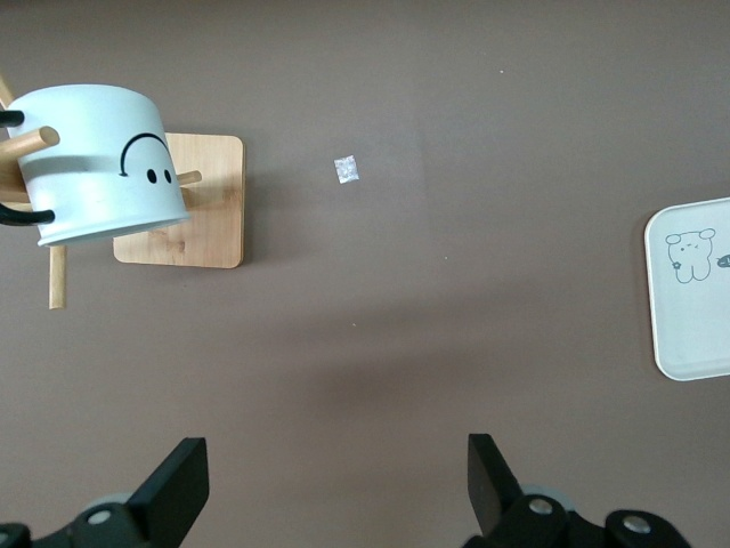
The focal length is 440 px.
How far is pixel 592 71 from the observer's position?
20.44 inches

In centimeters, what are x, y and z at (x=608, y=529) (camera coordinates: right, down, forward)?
(5.4, 5.7, 9.9)

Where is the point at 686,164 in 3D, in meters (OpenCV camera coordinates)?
(0.383, -0.137, 0.528)

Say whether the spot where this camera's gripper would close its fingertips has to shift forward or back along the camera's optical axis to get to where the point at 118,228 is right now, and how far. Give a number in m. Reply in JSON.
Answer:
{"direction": "forward", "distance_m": 0.115}

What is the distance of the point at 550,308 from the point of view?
1.811ft

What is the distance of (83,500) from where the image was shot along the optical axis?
599 mm

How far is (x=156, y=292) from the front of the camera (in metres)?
0.565

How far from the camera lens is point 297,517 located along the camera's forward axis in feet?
1.949

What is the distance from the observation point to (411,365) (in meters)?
0.565

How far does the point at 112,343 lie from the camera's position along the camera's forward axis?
0.574 m

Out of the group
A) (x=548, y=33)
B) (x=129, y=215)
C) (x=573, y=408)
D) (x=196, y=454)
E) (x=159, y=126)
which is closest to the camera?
(x=196, y=454)

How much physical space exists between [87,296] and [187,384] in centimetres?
17.2

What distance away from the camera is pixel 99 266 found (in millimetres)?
563

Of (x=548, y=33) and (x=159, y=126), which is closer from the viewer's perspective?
(x=159, y=126)

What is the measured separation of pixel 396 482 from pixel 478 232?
0.344m

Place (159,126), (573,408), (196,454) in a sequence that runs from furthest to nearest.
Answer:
(573,408)
(159,126)
(196,454)

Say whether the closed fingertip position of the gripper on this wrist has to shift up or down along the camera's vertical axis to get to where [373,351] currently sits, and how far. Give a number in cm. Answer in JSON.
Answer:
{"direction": "down", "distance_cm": 3.0}

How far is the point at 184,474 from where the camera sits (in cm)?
13.1

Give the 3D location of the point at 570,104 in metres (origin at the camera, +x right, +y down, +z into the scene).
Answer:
(0.241, -0.208, 0.524)

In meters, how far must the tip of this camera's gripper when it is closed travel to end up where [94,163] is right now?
0.226

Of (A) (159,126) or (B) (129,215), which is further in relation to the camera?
(A) (159,126)

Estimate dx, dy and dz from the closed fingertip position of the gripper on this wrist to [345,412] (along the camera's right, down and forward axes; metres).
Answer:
(-0.020, 0.112, 0.411)

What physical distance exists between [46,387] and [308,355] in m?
0.356

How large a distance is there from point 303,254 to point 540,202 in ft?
0.974

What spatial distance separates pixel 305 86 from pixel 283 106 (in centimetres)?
3.6

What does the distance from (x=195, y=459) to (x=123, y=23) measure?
1.915 ft

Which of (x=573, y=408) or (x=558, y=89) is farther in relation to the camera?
(x=573, y=408)
